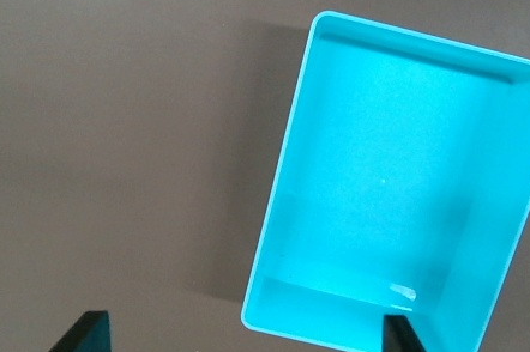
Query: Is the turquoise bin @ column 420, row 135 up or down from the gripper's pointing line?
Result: Shift up.
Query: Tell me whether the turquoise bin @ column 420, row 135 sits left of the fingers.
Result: nope
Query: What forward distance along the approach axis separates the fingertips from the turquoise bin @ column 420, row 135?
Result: 0.369 meters ahead.
